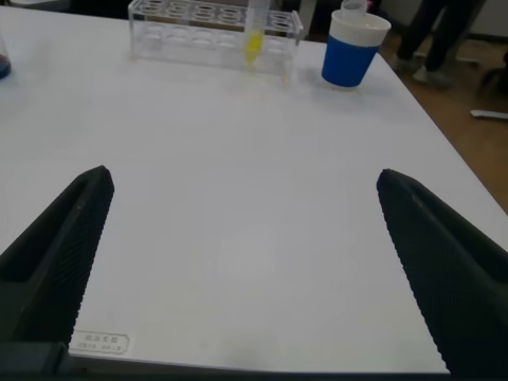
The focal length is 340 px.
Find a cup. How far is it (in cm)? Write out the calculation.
Pixel: (357, 32)
Edge pixels: (327, 45), (374, 53)
Apparent size = √((374 − 327)² + (53 − 45)²) = 48 px
True size ≈ 6.2 cm
Distance from the camera = focal length × true size / apparent size = 340 × 6.2 / 48 = 43.9 cm
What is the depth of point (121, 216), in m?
0.285
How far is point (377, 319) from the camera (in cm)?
23.8
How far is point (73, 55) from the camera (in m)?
0.498
